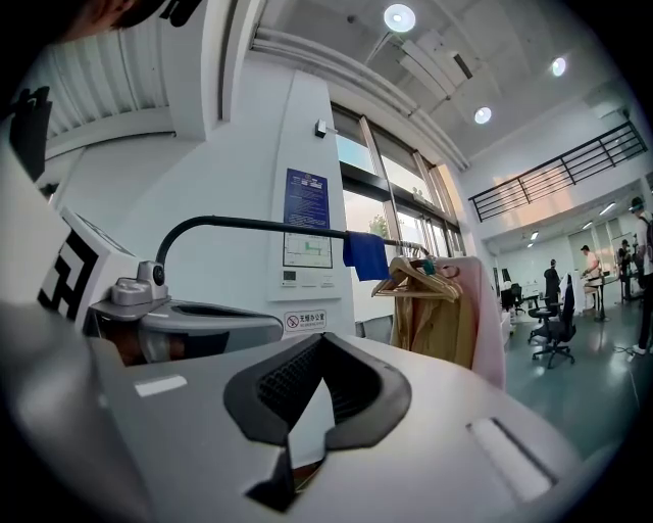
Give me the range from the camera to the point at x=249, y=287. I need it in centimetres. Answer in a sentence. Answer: I'd estimate 72.7 cm.
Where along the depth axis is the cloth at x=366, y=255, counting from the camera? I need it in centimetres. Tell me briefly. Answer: Estimated at 48.3 cm.
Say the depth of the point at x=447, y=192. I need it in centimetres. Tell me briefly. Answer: About 317.3 cm.
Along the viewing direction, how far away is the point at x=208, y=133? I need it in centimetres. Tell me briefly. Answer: Around 74.3 cm.
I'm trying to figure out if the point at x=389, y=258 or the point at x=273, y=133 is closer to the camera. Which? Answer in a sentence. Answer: It looks like the point at x=273, y=133 is nearer.
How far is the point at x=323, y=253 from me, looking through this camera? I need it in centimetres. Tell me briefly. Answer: Somewhere near 92.4 cm.
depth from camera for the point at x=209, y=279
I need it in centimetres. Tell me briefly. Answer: Somewhere near 65.0 cm.
